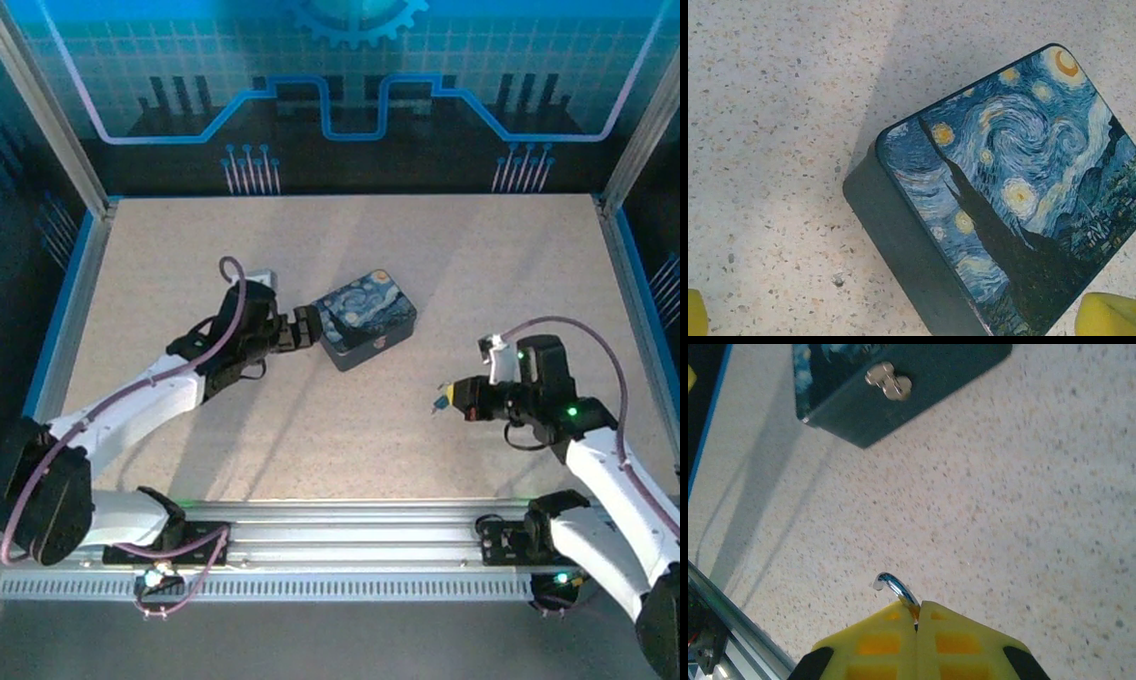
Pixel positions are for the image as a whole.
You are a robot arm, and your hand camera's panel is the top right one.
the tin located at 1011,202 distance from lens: 202 mm.
